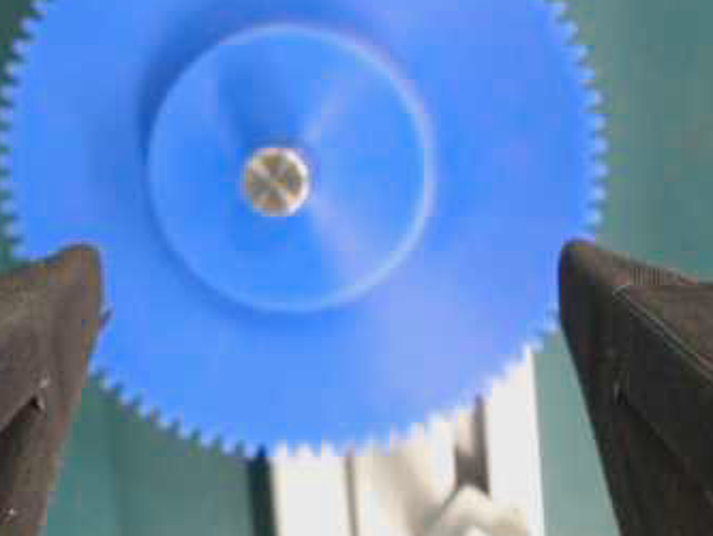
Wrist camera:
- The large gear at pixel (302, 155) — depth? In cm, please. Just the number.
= 24.4
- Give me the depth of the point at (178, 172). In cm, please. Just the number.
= 25.2
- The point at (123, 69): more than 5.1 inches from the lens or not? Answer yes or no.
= Yes
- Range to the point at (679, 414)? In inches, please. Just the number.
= 4.9
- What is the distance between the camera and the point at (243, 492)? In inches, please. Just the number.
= 12.3
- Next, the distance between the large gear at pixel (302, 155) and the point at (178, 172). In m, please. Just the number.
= 0.025
